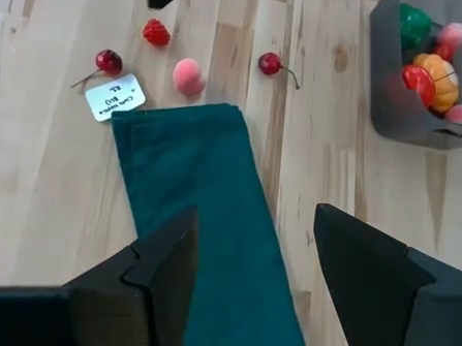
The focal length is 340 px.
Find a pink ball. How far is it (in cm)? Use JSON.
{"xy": [461, 115], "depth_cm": 38.8}
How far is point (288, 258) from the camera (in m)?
0.330
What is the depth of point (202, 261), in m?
0.300
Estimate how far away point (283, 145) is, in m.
0.356
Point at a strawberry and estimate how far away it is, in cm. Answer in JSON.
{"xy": [155, 32], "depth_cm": 33.0}
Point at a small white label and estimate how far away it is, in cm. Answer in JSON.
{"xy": [119, 96], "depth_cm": 32.1}
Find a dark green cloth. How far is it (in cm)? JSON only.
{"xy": [185, 156], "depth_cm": 31.6}
